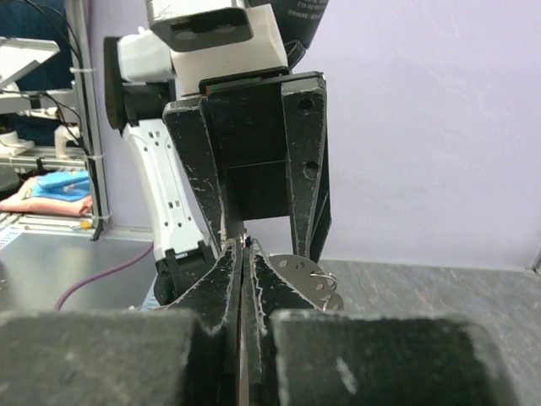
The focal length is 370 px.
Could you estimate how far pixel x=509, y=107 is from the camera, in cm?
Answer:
approximately 73.2cm
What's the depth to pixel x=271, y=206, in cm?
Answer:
approximately 24.3cm
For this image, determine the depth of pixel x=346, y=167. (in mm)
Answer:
approximately 785mm
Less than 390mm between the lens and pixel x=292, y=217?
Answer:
yep
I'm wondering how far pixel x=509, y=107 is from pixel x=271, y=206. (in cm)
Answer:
approximately 69.7cm
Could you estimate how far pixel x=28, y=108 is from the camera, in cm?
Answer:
approximately 64.9cm
